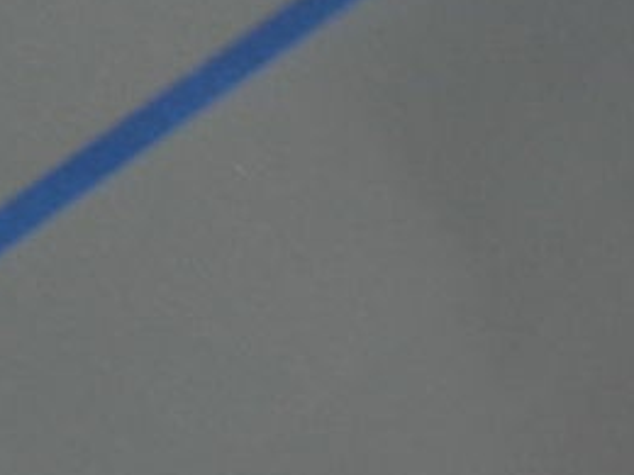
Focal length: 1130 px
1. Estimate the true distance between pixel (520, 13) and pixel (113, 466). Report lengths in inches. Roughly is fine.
Around 6 inches.
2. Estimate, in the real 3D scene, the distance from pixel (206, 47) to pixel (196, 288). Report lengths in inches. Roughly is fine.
Around 2 inches.
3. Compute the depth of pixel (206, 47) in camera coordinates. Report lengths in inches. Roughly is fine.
Around 11 inches.
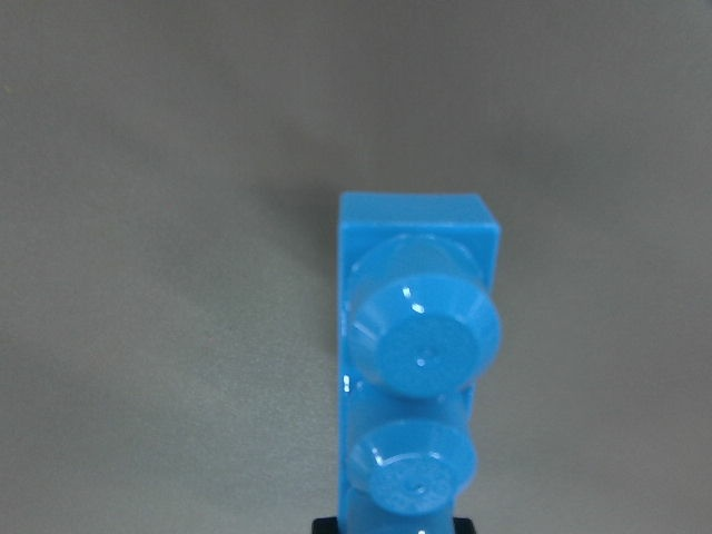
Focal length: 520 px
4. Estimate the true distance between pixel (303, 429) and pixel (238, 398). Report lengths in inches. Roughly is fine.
Around 1 inch.
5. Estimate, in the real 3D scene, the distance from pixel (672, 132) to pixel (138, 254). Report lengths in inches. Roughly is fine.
Around 7 inches.
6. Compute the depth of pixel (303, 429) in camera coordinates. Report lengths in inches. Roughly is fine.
Around 8 inches.
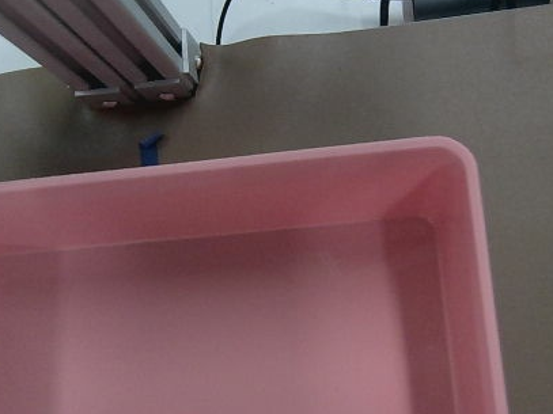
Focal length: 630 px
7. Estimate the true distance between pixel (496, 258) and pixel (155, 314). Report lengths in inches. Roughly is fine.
Around 7 inches.
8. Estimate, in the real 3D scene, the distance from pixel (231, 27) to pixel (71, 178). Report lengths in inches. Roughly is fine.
Around 11 inches.
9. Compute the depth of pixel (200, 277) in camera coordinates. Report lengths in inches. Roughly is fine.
Around 14 inches.
